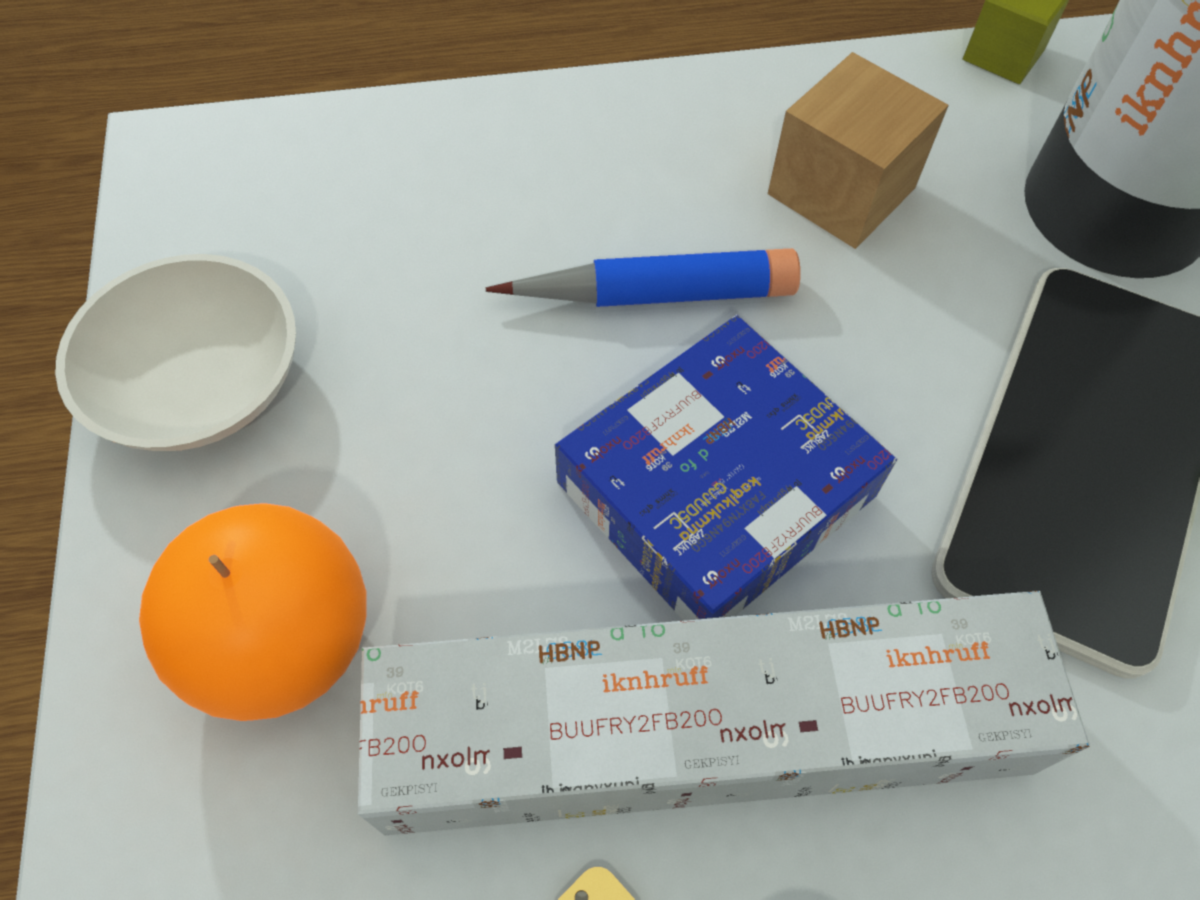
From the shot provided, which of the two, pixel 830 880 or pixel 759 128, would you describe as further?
pixel 759 128

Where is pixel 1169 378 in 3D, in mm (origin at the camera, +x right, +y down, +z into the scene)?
(208, -26, 363)

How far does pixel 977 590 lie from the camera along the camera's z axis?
0.322 m

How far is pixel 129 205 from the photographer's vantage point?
40.9cm

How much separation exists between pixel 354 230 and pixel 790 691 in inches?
10.01

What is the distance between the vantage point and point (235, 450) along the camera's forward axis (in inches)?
13.94

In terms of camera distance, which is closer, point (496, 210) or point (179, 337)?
point (179, 337)

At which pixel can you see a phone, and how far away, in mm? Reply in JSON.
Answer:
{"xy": [1086, 471], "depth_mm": 344}

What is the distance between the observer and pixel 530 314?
38.4 centimetres

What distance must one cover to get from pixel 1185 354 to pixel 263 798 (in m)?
0.355

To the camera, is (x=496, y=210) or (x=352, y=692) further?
(x=496, y=210)

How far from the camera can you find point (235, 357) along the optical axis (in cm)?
36.8

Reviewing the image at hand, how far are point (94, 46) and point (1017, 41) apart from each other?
1.607 meters

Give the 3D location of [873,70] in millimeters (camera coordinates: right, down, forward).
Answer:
(107, -148, 388)

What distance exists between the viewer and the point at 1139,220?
0.370 meters

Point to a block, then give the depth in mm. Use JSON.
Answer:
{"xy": [854, 148], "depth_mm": 367}

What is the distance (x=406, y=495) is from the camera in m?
0.346

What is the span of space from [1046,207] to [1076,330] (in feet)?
0.192

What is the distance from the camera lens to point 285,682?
27.2 centimetres
